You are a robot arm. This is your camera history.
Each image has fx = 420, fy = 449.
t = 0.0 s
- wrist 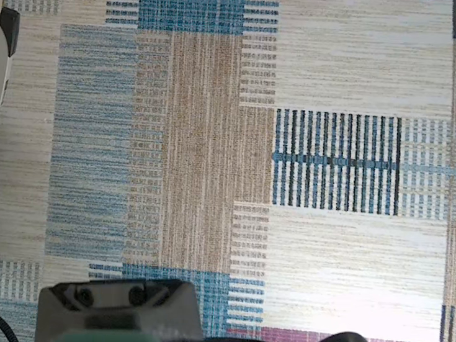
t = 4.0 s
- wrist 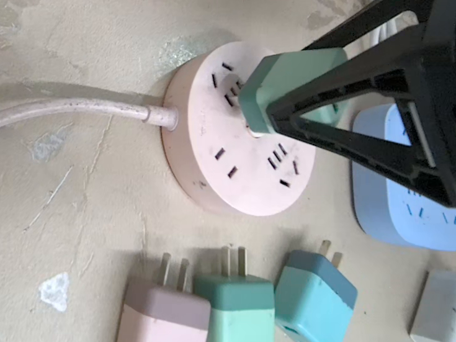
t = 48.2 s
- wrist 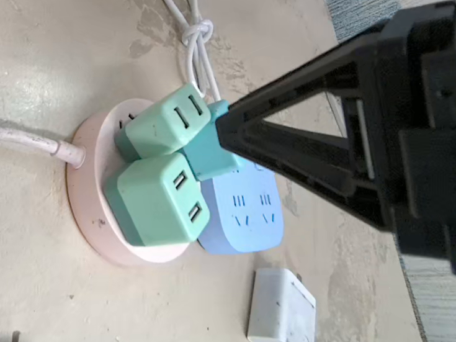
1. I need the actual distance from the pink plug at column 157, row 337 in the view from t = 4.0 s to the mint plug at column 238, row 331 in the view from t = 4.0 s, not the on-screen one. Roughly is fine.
Around 5 cm.
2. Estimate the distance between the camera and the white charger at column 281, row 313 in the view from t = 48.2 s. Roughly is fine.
Roughly 37 cm from the viewpoint.
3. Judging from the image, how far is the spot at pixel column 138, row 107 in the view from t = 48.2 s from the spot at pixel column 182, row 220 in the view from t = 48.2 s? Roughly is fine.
I get 9 cm.
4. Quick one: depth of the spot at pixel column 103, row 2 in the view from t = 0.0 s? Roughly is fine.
Roughly 71 cm.
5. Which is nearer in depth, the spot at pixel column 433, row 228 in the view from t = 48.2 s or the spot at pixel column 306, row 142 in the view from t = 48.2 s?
Closer: the spot at pixel column 433, row 228 in the view from t = 48.2 s
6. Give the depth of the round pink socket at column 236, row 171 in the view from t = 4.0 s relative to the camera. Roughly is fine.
The round pink socket at column 236, row 171 in the view from t = 4.0 s sits about 26 cm away.
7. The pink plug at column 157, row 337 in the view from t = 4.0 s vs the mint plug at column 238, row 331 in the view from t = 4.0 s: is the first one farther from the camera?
Nope
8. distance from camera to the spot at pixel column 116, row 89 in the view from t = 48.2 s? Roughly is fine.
That's 30 cm.
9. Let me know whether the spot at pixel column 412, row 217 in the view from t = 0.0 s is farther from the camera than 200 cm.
Nope
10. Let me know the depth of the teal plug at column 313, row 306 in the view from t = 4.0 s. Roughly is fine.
The depth is 29 cm.
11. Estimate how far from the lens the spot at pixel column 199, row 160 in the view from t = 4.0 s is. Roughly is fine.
24 cm.
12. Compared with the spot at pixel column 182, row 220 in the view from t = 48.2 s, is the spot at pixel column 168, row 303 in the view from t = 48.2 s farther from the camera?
Yep
